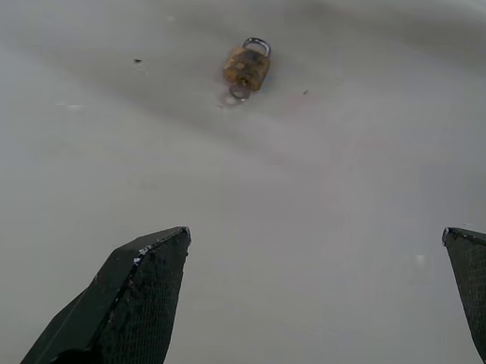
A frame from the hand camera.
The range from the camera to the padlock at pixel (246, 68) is 21.4 cm.
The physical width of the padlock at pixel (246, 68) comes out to 2.4 cm.
